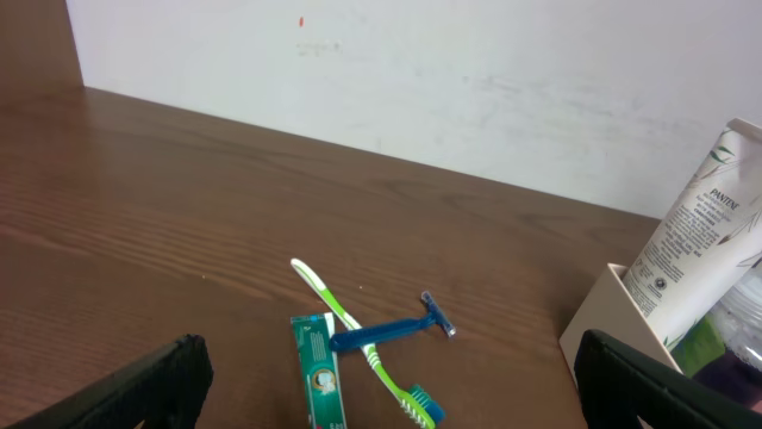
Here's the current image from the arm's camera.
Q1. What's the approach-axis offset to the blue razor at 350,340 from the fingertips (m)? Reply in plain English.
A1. Along the tool axis, the blue razor at 350,340 sits beyond the tool tip by 0.145 m.

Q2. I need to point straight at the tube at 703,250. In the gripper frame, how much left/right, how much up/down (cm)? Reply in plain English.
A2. The alignment correction needed for the tube at 703,250 in the gripper's frame is 20.1 cm right and 5.4 cm down.

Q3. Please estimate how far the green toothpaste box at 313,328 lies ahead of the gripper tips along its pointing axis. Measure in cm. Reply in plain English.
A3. Measured along the approach axis, the fingertips are short of the green toothpaste box at 313,328 by 15.3 cm.

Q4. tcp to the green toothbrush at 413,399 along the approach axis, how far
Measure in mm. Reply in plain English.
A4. Along the gripper's pointing direction, the green toothbrush at 413,399 lies ahead of the fingertips by 108 mm.

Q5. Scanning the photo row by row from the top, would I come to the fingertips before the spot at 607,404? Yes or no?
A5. Yes.

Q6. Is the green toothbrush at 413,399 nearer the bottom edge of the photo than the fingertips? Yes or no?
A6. Yes.

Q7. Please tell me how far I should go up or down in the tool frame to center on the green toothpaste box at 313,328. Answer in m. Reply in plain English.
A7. For the arm to point straight at the green toothpaste box at 313,328, its up/down shift in the gripper frame is 0.132 m down.

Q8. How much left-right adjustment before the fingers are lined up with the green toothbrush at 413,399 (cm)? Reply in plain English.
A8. The lateral move that lines the hand up with the green toothbrush at 413,399 is 2.0 cm right.

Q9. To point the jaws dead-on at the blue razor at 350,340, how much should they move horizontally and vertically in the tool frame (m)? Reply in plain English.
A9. The alignment correction needed for the blue razor at 350,340 in gripper coordinates is 0.024 m left and 0.136 m down.

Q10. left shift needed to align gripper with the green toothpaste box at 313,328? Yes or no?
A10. Yes

